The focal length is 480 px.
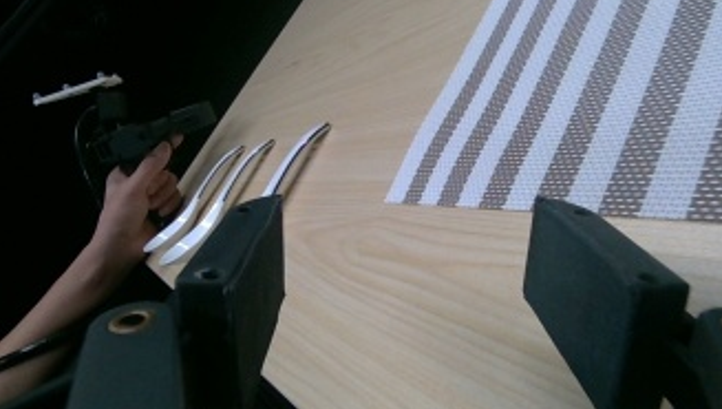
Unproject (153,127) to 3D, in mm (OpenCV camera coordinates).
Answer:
(-205, -76, 471)

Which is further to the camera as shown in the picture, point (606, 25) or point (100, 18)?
point (100, 18)

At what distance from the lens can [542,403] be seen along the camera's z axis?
0.386 ft

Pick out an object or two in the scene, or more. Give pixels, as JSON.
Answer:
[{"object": "spoons", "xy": [224, 189]}]

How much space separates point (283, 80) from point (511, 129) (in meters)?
0.377

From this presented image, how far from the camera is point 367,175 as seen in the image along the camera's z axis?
250 millimetres

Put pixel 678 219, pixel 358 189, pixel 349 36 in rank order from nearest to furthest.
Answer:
pixel 678 219
pixel 358 189
pixel 349 36

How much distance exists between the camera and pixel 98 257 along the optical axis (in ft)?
1.596

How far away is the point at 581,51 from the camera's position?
0.180 meters

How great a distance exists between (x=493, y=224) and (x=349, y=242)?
0.267 feet

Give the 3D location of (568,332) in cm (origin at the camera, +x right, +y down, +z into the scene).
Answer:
(3.5, 2.2, 8.2)

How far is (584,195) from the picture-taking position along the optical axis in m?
0.143

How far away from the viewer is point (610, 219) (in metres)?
0.132

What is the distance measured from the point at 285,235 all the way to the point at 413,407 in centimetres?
15.8

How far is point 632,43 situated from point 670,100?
35 mm

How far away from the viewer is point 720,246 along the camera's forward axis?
0.355 feet

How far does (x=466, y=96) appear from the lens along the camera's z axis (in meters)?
0.222

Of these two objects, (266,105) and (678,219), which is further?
(266,105)
